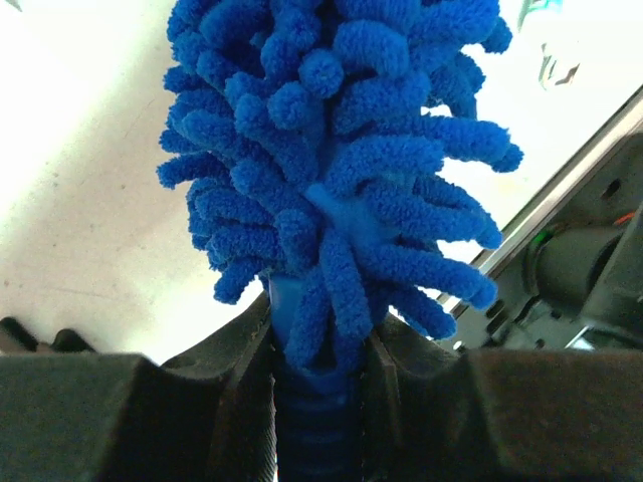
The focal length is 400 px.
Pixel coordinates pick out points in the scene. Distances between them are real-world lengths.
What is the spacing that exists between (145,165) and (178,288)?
0.086 m

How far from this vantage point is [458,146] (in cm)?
8.5

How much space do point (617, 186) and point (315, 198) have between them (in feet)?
0.872

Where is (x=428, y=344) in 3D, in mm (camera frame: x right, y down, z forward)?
(23, 23, 86)

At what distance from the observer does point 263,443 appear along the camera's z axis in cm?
8.7

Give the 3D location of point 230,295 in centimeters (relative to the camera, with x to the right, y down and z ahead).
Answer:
(-2.4, 1.5, 10.6)

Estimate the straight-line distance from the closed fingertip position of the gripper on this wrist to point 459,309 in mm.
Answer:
155

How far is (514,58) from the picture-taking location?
0.853ft

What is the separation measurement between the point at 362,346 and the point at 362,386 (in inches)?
0.60

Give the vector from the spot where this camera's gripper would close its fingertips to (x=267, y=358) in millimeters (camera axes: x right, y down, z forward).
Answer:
(-11, 10, -56)

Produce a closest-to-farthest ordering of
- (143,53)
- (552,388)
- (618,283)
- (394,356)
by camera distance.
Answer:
(552,388) → (394,356) → (618,283) → (143,53)

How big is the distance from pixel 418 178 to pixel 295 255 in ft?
0.124

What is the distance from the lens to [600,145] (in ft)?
0.871

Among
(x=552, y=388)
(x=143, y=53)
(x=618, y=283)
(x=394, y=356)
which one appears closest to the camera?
(x=552, y=388)

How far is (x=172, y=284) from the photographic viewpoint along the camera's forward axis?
26.8 cm

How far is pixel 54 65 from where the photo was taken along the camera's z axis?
0.837ft

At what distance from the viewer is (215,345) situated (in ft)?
0.278

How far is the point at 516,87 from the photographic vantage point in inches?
10.30

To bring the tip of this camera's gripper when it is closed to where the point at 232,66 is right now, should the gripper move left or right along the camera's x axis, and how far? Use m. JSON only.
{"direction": "left", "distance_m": 0.019}

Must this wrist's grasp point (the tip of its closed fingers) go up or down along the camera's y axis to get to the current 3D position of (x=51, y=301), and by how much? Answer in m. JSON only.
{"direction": "down", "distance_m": 0.024}

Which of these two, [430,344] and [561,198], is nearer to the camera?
[430,344]

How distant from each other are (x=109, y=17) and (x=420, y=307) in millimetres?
278

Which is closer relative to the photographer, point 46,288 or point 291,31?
point 291,31

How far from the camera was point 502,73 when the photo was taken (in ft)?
0.855

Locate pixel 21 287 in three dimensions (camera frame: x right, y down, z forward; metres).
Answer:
(-0.204, 0.032, 0.265)

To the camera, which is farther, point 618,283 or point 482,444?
point 618,283

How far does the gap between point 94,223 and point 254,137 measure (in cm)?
22.5
